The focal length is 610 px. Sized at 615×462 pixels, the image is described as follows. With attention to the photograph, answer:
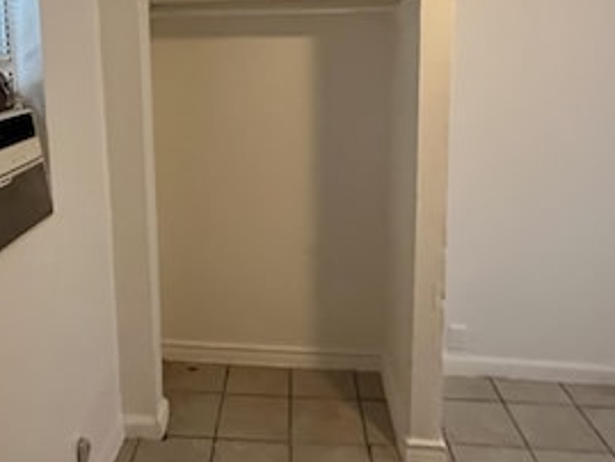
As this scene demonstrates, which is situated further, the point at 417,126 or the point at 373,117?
the point at 373,117

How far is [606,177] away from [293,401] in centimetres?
166

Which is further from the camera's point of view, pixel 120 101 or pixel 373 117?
pixel 373 117

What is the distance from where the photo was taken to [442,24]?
2017 mm

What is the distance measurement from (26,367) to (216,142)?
140 centimetres

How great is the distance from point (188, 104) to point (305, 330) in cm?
122

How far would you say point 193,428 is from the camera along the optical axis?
2.64m

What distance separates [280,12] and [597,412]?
84.4 inches

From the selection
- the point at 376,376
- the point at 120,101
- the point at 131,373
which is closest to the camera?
the point at 120,101

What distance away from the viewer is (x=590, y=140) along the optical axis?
274 centimetres

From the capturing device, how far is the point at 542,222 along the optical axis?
2.87 metres

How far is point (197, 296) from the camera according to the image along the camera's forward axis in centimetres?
302

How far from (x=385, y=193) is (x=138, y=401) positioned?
136 centimetres

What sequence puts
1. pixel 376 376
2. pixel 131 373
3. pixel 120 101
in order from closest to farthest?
pixel 120 101, pixel 131 373, pixel 376 376

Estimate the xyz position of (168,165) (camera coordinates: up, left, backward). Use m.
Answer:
(0.32, 0.67, -2.78)

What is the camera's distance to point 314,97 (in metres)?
2.66

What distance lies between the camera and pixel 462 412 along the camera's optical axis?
9.34 ft

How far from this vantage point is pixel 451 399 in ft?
9.64

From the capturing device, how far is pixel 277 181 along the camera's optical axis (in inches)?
110

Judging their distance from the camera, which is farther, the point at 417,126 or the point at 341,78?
the point at 341,78

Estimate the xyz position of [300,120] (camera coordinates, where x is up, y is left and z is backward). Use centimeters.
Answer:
(51, 4, -270)

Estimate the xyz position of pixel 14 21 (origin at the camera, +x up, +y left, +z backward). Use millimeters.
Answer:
(566, 800, -1490)

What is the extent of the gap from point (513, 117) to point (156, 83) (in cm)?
157
